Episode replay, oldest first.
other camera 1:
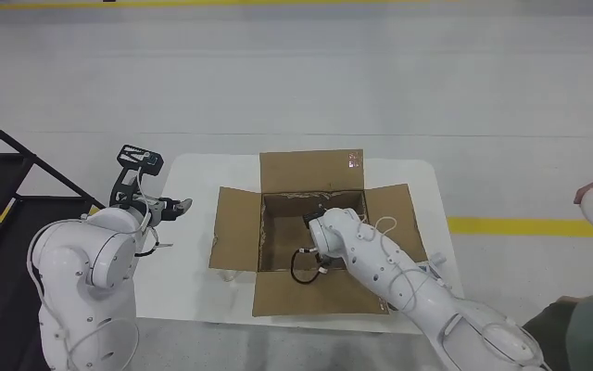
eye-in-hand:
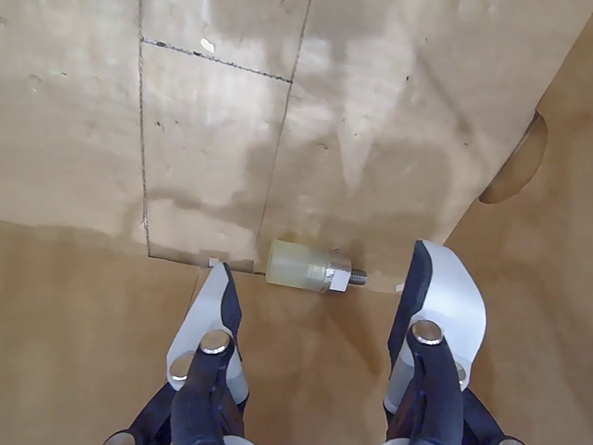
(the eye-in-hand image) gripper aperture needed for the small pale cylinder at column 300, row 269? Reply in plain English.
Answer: Close to 2.4 centimeters.
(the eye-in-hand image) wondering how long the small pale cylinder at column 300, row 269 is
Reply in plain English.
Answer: I'd guess 6.1 centimeters.
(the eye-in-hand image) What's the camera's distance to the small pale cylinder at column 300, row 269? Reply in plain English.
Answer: It's about 17.2 centimeters away.
